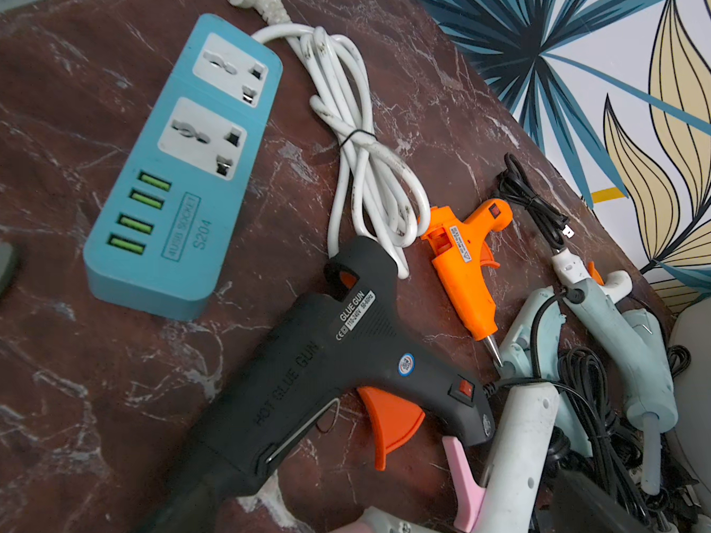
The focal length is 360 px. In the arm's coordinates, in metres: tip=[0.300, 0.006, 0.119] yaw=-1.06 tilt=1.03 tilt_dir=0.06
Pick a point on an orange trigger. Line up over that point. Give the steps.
Orange trigger: pixel (397, 418)
Going straight down, the gripper lands at: (276, 476)
Offset right in the image ≈ 0.071 m
Offset up in the image ≈ 0.026 m
Image right, in the arm's axes = (cos(yaw), sin(yaw)) = (cos(-1.06), sin(-1.06)) = (0.489, -0.872)
Image up, in the arm's axes = (-sin(yaw), cos(yaw)) = (0.872, 0.489)
Move = offset right * image right + offset up * image up = 0.071 * (0.489, -0.872) + 0.026 * (0.872, 0.489) = (0.057, -0.049) m
Goal = tip + move = (0.300, 0.006) + (0.057, -0.049) = (0.357, -0.043) m
Distance to move = sqrt(0.057^2 + (-0.049)^2) = 0.075 m
Lined up to begin with (within 0.02 m)? 0.075 >= 0.02, so no
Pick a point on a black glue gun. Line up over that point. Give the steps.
Black glue gun: pixel (340, 343)
Going straight down, the gripper lands at: (276, 476)
Offset right in the image ≈ 0.022 m
Offset up in the image ≈ 0.056 m
Image right, in the arm's axes = (cos(yaw), sin(yaw)) = (cos(-1.06), sin(-1.06)) = (0.489, -0.872)
Image up, in the arm's axes = (-sin(yaw), cos(yaw)) = (0.872, 0.489)
Move = offset right * image right + offset up * image up = 0.022 * (0.489, -0.872) + 0.056 * (0.872, 0.489) = (0.060, 0.008) m
Goal = tip + move = (0.300, 0.006) + (0.060, 0.008) = (0.360, 0.014) m
Distance to move = sqrt(0.060^2 + 0.008^2) = 0.061 m
Lined up to begin with (within 0.02 m)? 0.061 >= 0.02, so no
